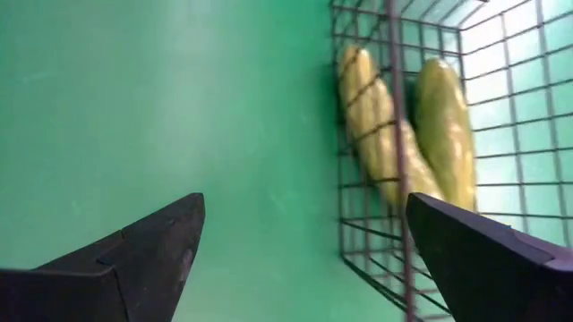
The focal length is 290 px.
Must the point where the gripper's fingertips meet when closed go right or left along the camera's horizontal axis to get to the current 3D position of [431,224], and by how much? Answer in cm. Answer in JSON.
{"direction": "right", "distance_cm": 3.6}

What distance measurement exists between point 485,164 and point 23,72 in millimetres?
427

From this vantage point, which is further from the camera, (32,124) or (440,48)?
(440,48)

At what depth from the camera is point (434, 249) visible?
9.1cm

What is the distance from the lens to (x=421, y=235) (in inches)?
3.86

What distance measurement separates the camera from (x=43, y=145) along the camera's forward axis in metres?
0.203

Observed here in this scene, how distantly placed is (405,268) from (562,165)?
36.7 centimetres

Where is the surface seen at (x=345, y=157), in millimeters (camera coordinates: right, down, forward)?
(54, -2, 266)

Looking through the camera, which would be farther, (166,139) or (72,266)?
(166,139)

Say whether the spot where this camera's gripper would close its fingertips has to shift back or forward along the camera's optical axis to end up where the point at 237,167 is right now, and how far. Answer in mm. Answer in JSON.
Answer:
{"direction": "forward", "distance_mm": 130}

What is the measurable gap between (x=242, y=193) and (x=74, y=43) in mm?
170

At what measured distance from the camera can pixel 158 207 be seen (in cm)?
21.9

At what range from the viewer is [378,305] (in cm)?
25.8

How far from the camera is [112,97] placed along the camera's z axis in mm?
219

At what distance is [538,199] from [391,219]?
0.205m

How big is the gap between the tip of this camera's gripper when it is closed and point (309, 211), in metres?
0.145

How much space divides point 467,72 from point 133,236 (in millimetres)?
374

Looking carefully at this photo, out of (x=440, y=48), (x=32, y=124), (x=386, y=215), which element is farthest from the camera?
(x=440, y=48)

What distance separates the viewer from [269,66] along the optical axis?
0.258 metres

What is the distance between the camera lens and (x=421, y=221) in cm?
9.8

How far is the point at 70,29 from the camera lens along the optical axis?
21.7 centimetres

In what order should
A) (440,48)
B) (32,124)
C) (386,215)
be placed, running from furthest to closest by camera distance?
(440,48), (386,215), (32,124)

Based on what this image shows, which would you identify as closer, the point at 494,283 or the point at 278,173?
the point at 494,283

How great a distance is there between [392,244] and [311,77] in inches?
6.79

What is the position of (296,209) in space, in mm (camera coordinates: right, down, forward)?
(10, 42, 248)

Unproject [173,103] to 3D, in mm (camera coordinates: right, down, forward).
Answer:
(-89, -46, 231)

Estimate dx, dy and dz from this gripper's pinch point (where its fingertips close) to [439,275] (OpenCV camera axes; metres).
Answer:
(0.037, 0.017, -0.019)
